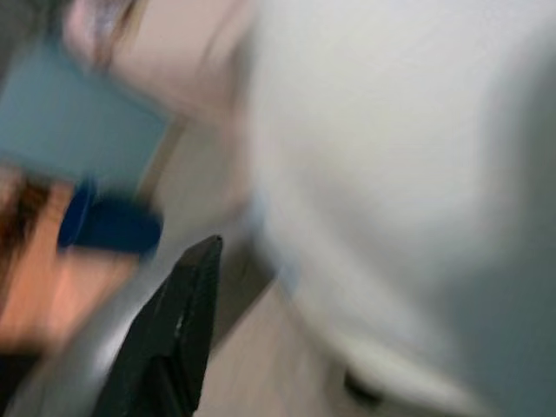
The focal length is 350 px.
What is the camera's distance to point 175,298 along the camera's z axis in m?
0.083

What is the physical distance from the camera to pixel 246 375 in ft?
2.678

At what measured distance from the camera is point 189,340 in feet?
0.262

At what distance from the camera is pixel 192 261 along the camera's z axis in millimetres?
95

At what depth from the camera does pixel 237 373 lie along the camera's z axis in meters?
0.826
